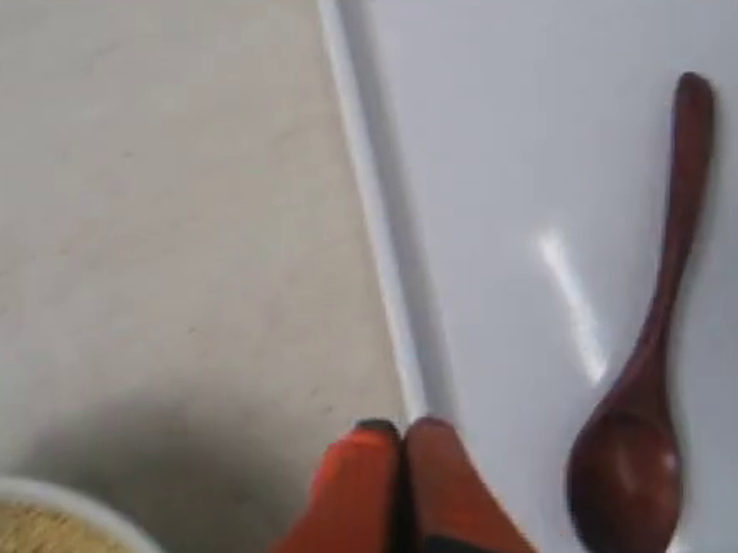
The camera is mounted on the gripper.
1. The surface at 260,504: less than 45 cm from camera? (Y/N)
Y
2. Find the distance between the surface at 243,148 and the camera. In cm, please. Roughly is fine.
That's 28 cm.
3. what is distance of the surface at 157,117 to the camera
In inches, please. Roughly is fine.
Maybe 11 in.
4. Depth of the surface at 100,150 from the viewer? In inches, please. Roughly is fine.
It's about 11 in away.
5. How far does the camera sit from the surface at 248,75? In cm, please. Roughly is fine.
Estimated at 29 cm.
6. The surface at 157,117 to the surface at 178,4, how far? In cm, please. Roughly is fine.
About 4 cm apart.
